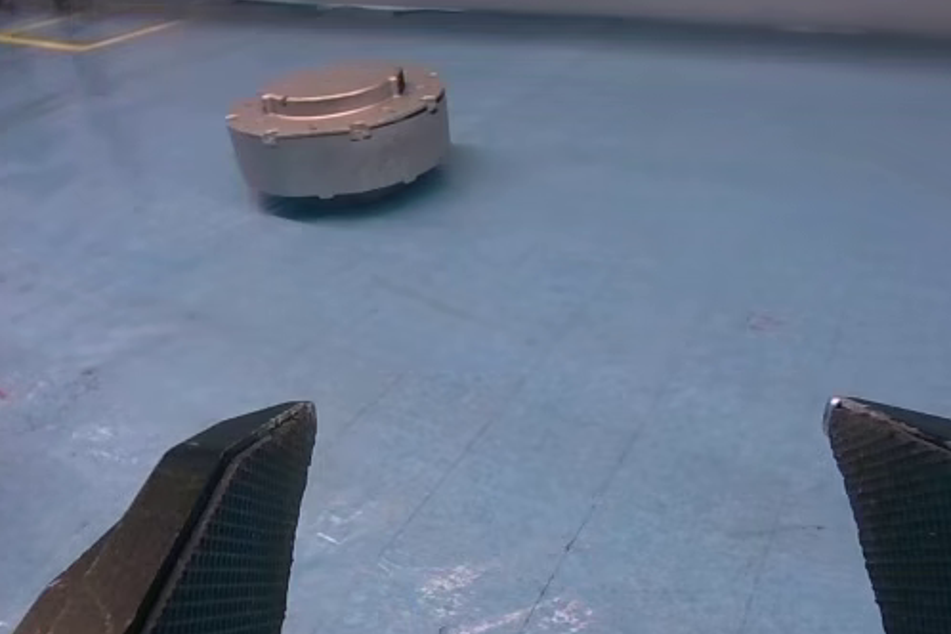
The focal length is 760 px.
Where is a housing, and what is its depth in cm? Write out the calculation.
Location: (340, 130)
Opposite edges: (231, 142), (448, 124)
Size in the image = sqrt((448 - 231)^2 + (142 - 124)^2) = 218 px
Actual size: about 9.1 cm
Distance = focal length * actual size / size in the image = 760 * 9.1 / 218 = 31.7 cm
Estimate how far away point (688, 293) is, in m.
0.24
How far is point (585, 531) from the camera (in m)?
0.17
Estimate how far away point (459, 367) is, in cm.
22.2
